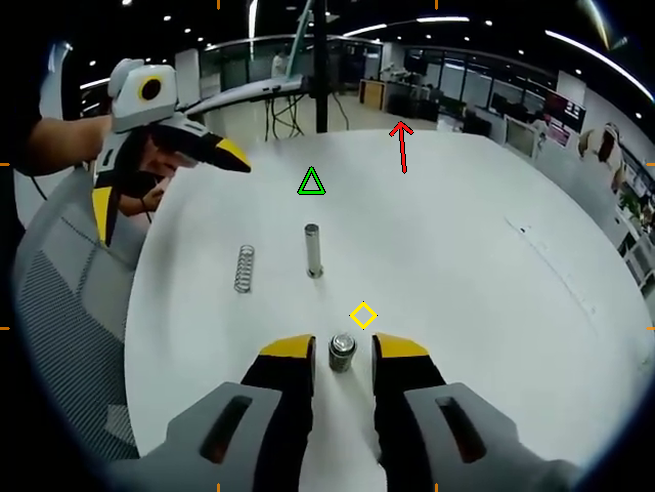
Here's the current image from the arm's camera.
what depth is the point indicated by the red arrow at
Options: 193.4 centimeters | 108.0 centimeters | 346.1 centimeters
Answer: 346.1 centimeters
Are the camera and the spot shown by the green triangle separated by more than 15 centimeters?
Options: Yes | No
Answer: Yes
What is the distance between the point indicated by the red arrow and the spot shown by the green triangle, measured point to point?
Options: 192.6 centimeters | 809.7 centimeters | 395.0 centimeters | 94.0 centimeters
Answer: 395.0 centimeters
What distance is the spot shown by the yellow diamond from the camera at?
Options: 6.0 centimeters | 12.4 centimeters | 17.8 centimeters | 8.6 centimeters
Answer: 17.8 centimeters
